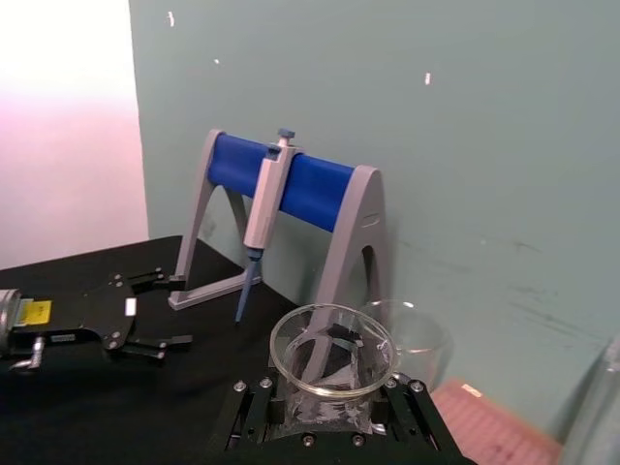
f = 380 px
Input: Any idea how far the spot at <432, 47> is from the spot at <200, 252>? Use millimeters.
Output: 585 mm
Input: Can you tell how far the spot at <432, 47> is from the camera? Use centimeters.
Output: 38.4 cm
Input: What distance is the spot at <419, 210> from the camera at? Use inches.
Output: 17.0 in
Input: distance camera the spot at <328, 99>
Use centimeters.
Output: 50.1 cm
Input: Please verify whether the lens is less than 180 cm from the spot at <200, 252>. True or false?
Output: true
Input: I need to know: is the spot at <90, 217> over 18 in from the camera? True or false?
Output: true
